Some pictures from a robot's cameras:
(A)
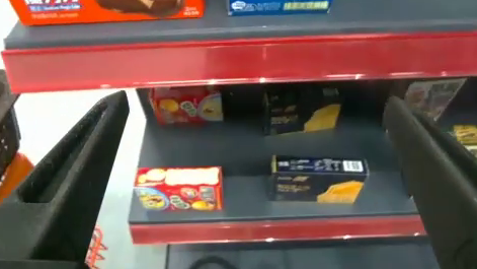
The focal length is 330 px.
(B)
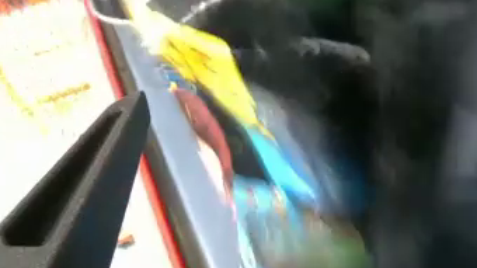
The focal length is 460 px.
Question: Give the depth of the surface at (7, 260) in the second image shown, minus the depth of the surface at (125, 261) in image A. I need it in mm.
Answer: -911 mm

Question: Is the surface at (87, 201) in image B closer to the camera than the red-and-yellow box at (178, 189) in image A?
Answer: yes

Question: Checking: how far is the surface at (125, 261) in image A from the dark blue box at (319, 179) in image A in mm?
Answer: 686 mm

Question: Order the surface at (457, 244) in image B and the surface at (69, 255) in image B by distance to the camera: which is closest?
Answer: the surface at (69, 255) in image B

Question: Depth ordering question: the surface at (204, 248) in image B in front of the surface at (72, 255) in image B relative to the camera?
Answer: no

